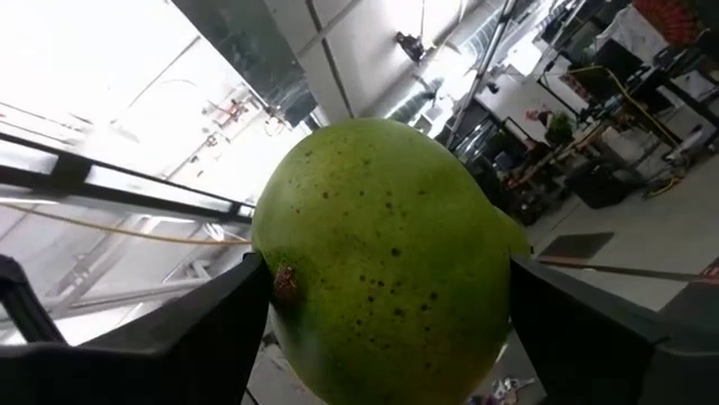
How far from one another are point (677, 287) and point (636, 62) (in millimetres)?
2273

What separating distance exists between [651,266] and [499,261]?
9.850 ft

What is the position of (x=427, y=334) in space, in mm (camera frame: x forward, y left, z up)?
(85, -17, -30)

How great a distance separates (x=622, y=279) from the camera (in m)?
2.485

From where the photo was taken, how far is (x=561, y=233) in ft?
12.835

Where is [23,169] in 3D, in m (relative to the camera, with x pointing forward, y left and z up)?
(1.077, 0.992, 0.103)

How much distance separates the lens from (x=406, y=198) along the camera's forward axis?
0.088 metres

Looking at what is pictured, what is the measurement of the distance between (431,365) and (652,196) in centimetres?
397.3

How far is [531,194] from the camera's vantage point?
4517 mm

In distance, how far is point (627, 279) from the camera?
245.4 cm

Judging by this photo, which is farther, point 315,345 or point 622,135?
point 622,135

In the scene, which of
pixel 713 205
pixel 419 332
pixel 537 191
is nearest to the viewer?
pixel 419 332

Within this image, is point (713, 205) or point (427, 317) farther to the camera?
point (713, 205)

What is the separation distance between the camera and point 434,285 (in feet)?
0.279

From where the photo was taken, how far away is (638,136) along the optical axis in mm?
3338

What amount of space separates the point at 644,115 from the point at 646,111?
63 millimetres

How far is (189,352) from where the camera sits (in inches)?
2.47
